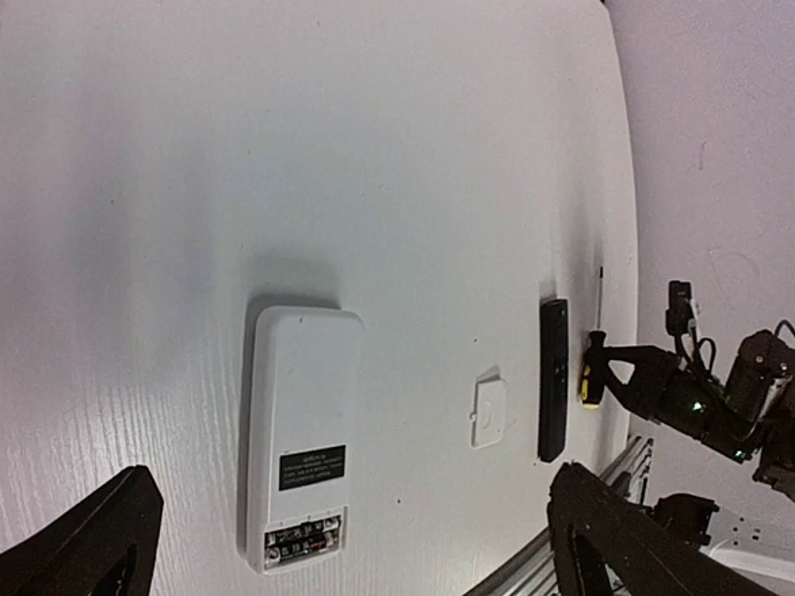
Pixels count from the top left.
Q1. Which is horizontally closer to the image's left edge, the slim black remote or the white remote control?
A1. the white remote control

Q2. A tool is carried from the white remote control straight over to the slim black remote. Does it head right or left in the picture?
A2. right

